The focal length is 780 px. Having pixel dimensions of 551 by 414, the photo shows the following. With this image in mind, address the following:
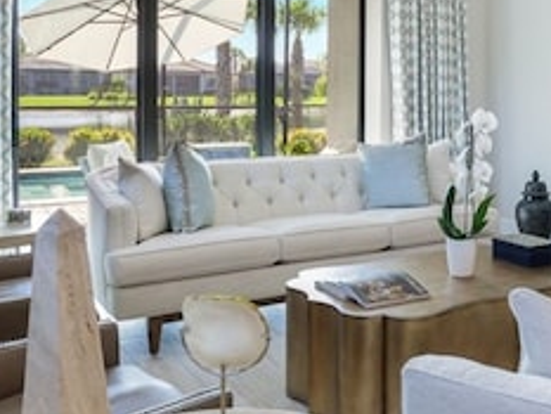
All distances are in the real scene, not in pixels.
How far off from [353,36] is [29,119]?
7.22 ft

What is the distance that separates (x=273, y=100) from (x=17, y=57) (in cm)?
155

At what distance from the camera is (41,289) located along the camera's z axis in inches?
40.3

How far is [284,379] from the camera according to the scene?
3228 mm

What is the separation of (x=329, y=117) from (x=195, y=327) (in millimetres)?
4640

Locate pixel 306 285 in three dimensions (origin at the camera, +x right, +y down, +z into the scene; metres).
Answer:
(0.12, 0.27, 2.91)

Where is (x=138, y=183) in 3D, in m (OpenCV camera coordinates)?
(-0.63, -0.13, 3.97)

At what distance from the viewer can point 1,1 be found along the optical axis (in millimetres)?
4339

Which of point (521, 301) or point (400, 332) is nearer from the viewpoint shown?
point (521, 301)

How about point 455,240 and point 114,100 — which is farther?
point 114,100

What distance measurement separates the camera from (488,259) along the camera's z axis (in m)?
3.17

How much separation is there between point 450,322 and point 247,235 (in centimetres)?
154

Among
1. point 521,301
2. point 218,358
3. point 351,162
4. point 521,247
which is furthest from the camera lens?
point 351,162

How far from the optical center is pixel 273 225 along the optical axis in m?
4.13

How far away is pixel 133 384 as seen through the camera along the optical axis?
78.5 inches

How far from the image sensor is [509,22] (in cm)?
559

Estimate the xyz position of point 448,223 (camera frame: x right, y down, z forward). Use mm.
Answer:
(631, 64, 2830)

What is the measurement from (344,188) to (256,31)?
1.37 m

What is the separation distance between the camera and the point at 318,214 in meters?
4.47

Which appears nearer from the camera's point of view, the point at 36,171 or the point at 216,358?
the point at 216,358

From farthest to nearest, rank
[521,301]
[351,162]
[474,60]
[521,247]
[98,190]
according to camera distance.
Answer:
[474,60] → [351,162] → [98,190] → [521,247] → [521,301]

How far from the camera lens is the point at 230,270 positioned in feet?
12.6

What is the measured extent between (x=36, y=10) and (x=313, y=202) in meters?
1.95
